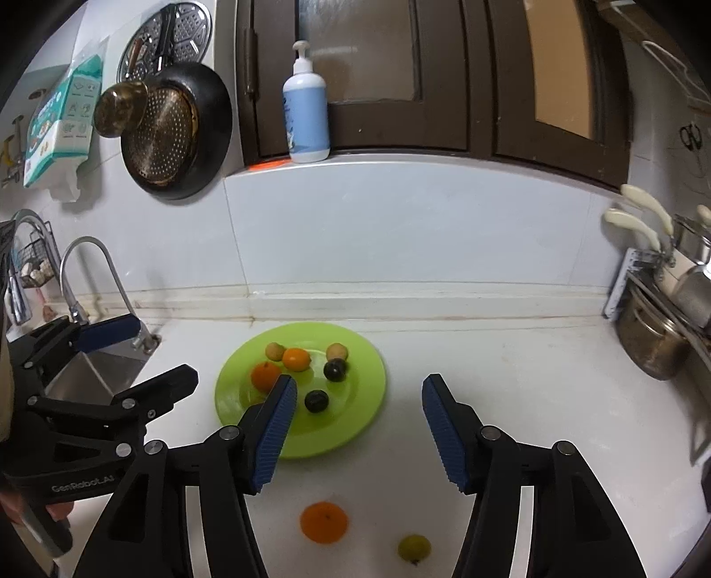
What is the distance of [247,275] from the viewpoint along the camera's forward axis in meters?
0.429

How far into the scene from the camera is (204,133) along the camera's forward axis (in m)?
0.261

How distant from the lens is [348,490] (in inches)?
8.84

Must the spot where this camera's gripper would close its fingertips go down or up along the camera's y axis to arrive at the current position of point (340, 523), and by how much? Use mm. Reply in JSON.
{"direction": "down", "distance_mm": 144}

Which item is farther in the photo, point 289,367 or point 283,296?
point 283,296

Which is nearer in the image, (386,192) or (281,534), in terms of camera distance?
(281,534)

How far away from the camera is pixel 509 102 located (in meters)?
0.295

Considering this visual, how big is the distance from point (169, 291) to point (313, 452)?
0.431 metres

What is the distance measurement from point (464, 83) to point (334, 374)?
462 millimetres

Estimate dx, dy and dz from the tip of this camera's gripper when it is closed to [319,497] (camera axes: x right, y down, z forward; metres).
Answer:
(-0.040, 0.150, 0.088)

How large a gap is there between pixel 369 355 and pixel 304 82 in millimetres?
375

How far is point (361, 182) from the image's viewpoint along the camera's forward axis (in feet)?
1.106

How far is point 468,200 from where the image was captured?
34.1 cm

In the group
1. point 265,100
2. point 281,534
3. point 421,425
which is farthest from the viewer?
point 265,100

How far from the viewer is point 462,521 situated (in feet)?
0.605

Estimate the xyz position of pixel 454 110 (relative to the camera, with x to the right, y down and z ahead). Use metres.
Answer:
(0.144, -0.295, 0.320)

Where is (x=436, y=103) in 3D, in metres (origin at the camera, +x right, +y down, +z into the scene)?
(0.116, -0.304, 0.317)

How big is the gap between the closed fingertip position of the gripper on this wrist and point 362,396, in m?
0.190

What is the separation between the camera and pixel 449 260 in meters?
0.397

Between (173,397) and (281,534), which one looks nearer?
(173,397)

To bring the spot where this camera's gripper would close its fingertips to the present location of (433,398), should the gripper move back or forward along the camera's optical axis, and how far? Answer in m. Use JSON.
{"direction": "back", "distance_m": 0.028}

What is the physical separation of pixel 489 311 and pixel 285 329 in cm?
33.3

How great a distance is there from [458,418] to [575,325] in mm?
493

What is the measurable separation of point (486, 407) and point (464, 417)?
25.6 cm

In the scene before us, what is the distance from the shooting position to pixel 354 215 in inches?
14.38

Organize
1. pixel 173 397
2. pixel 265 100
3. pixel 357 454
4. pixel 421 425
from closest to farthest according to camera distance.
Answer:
pixel 173 397
pixel 357 454
pixel 421 425
pixel 265 100

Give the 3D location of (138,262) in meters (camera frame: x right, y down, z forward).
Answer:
(-0.447, -0.089, 0.418)
